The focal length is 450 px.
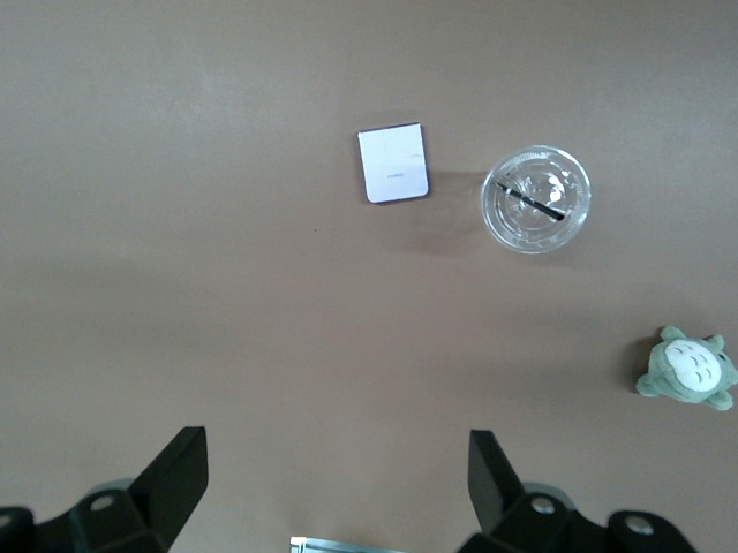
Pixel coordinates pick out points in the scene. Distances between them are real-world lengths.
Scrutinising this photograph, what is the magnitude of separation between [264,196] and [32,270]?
344 millimetres

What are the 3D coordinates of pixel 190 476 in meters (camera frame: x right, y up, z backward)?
(-0.056, -0.061, -0.137)

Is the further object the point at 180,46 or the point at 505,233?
the point at 180,46

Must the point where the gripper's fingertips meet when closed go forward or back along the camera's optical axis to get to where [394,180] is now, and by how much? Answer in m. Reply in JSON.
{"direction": "forward", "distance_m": 0.375}

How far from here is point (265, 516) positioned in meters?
0.662

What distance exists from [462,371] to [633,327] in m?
0.223

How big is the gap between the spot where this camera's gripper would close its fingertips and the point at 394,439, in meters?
0.487

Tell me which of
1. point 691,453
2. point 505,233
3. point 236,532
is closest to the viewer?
point 505,233

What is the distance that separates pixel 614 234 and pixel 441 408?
0.313 m

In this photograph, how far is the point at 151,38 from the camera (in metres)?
0.532

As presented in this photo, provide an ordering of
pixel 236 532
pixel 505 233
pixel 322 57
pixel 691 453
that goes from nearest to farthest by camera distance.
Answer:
pixel 505 233
pixel 322 57
pixel 691 453
pixel 236 532

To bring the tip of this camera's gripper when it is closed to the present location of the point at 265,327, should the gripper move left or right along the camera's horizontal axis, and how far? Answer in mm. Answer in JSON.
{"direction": "left", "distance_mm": 132}

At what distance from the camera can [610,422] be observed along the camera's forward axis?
0.591 metres

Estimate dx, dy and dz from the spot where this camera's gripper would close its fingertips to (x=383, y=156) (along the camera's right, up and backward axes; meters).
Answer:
(0.025, 0.206, -0.370)

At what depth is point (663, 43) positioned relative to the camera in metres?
0.496

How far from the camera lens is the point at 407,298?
57.8 cm

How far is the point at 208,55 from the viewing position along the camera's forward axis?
53.2 cm

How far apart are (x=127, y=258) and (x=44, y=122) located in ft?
0.644

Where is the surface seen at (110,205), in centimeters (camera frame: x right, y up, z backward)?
(-34.2, 9.5, -57.9)

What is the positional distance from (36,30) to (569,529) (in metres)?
0.727

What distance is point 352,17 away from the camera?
0.513m

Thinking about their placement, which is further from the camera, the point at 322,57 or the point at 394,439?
the point at 394,439

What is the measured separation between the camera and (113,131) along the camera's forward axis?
55.9cm

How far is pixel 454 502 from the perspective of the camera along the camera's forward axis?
634 mm

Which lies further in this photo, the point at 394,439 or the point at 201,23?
the point at 394,439

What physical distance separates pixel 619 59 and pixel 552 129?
103mm

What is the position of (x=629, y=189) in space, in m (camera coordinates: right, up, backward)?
(0.308, 0.106, -0.530)
